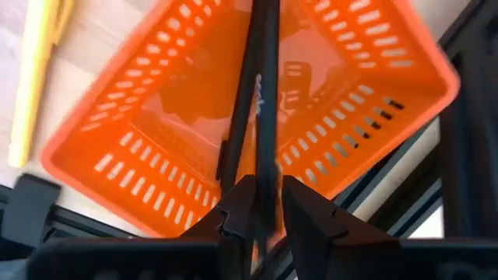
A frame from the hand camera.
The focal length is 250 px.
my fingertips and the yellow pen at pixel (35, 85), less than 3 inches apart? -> Nope.
